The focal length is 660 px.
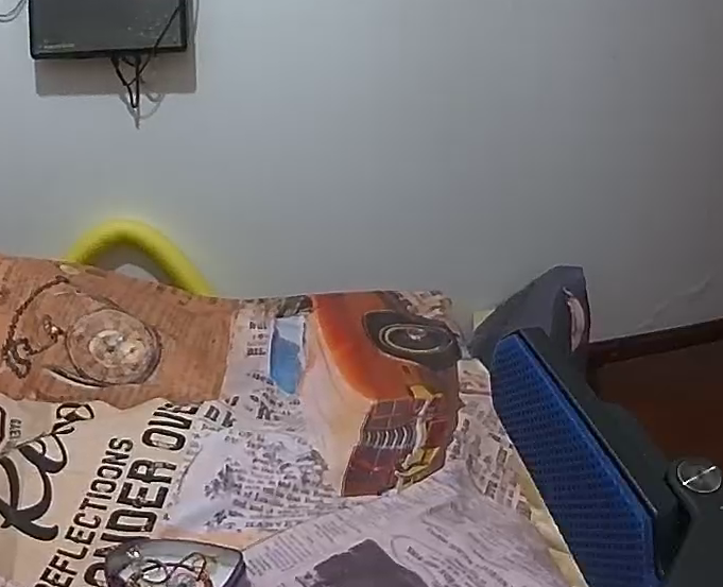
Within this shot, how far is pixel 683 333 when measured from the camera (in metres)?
2.088

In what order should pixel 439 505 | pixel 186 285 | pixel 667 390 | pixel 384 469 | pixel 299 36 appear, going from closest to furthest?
1. pixel 439 505
2. pixel 384 469
3. pixel 299 36
4. pixel 186 285
5. pixel 667 390

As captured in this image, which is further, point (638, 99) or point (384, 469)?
point (638, 99)

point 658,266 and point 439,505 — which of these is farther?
point 658,266

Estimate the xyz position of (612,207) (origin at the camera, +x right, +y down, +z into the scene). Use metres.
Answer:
(0.758, -0.219, 1.859)

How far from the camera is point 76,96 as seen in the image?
148.0 centimetres

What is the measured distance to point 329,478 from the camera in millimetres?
617

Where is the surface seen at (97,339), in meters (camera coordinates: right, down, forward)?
(-0.348, 0.070, 0.830)

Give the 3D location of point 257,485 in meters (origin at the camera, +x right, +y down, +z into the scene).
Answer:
(-0.087, 0.178, 0.581)

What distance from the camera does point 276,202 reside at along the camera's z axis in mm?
1666

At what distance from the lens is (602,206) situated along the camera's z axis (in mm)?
1850

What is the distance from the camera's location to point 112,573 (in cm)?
42.8

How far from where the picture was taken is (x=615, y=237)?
1.896m

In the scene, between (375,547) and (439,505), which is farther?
(439,505)

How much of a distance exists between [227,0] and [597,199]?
118.0 centimetres

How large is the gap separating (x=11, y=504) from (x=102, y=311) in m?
0.418

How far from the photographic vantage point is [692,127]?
5.991 feet

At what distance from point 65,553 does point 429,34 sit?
147.4 cm

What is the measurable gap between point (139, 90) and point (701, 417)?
1.810 m

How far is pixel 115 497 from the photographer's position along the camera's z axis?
539mm

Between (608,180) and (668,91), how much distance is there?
1.094 feet

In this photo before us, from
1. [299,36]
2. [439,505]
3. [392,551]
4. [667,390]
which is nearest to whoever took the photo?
[392,551]

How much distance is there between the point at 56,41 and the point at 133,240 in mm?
543
